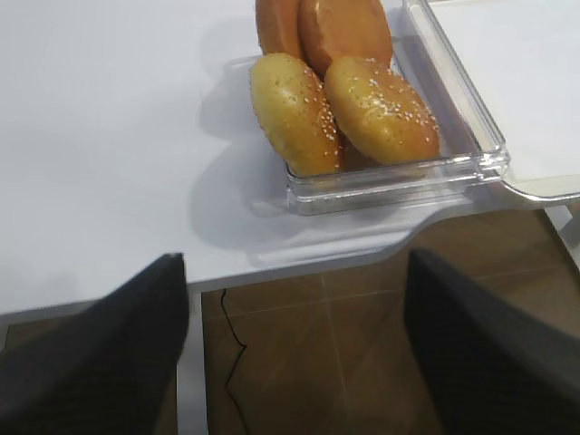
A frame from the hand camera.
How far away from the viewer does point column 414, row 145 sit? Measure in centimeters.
It's about 26.6 cm away.
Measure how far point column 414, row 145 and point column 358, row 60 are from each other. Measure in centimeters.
approx 6.8 cm
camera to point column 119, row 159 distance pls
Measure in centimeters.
Maybe 33.7 cm.
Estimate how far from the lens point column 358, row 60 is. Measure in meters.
Approximately 0.286 m.
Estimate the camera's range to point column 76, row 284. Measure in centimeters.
28.3 cm.
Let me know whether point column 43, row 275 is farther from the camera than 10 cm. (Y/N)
Y
